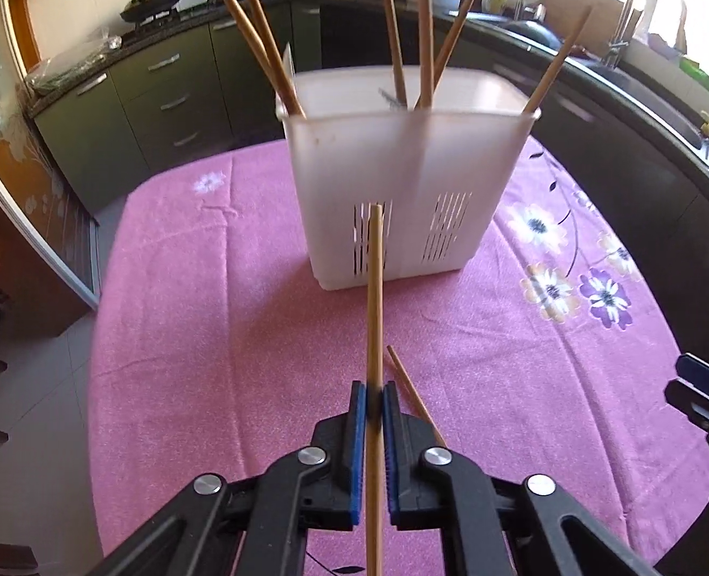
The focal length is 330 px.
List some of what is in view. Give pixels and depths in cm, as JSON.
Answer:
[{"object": "white slotted utensil holder", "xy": [402, 185], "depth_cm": 18.0}, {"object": "wooden chopstick", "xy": [375, 303], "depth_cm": 13.4}]

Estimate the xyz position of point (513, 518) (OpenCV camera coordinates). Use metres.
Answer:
(0.037, 0.054, 0.058)

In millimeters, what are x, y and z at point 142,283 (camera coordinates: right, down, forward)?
(-209, -8, 278)

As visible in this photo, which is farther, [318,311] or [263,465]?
[318,311]

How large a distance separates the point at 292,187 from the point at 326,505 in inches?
12.75

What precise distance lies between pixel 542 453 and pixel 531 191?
0.957ft

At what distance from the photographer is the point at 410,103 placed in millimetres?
188

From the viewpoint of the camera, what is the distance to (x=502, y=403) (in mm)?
215

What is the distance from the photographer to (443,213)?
20.8 centimetres

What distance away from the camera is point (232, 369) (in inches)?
9.17

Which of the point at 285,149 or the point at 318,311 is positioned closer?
the point at 318,311

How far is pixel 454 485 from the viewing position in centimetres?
6.3

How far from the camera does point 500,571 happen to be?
38mm

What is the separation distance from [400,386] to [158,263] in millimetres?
258

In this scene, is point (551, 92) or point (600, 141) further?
point (551, 92)

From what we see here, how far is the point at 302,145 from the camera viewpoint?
5.79 inches

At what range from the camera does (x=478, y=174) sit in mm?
181

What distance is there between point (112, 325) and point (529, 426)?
0.371 metres
